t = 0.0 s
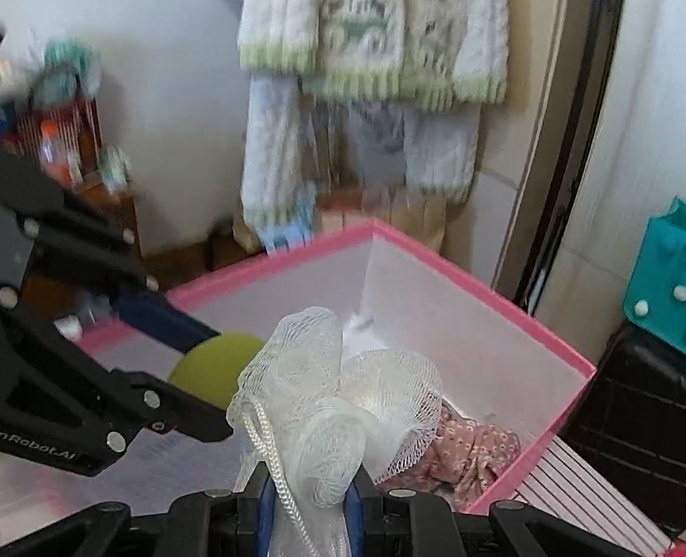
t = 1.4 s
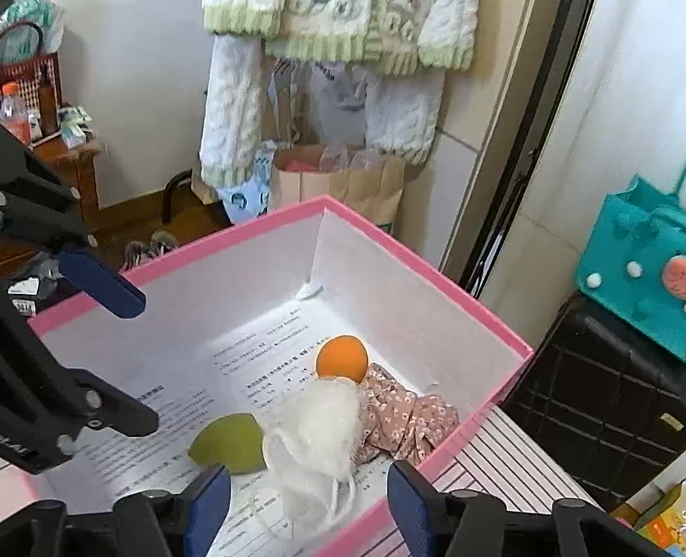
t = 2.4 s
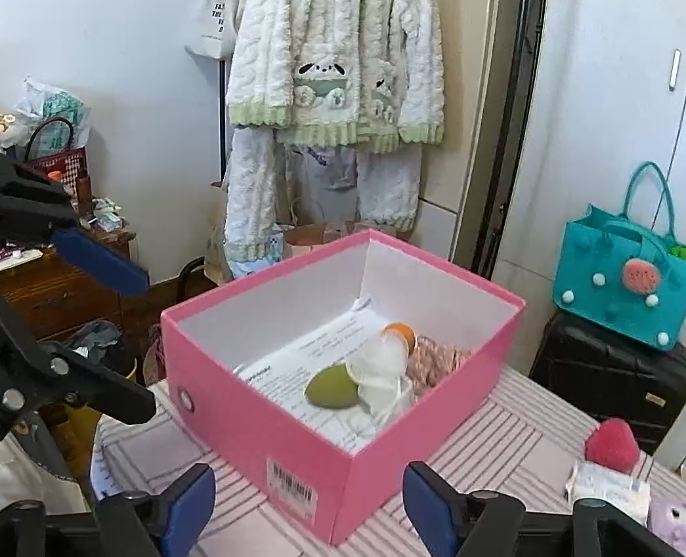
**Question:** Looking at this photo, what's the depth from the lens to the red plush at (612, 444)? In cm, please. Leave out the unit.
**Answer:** 41.5

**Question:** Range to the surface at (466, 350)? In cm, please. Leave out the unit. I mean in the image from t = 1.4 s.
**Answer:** 34.2

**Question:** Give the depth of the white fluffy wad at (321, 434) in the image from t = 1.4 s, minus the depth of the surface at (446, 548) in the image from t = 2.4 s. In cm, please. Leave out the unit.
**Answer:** 18.8

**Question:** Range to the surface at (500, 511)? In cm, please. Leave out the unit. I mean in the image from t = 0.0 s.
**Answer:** 8.7

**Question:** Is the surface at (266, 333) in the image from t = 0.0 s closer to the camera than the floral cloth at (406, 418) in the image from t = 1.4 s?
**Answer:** no

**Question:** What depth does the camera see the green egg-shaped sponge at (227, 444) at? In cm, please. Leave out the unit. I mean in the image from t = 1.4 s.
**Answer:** 30.0

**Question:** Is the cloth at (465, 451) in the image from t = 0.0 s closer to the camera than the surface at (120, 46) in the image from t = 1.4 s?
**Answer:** yes

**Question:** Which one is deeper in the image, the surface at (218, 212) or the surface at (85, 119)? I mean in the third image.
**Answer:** surface at (218, 212)

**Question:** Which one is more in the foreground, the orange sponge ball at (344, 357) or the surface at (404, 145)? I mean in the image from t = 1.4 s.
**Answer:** orange sponge ball at (344, 357)

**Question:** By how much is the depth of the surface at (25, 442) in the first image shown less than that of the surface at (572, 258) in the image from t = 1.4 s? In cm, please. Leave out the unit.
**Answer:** 86.3

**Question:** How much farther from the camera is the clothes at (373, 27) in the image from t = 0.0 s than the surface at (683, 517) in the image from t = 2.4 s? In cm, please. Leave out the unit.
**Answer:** 48.0

